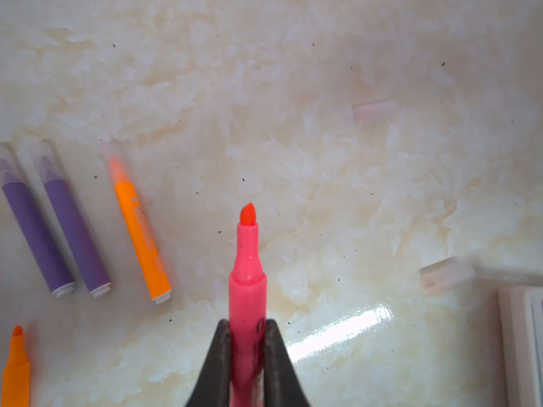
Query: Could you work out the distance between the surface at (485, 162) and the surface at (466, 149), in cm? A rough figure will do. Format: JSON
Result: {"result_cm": 2}
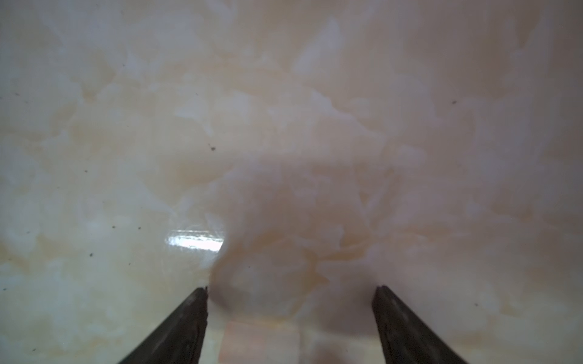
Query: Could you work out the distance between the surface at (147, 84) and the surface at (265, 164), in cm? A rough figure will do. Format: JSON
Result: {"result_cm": 6}
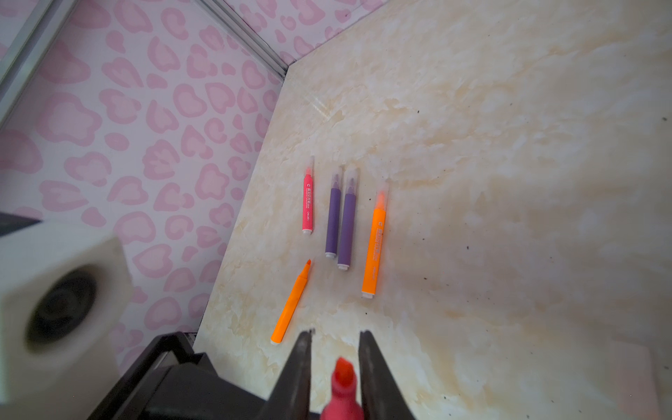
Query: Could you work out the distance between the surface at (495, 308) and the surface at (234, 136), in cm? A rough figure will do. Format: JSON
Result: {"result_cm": 67}
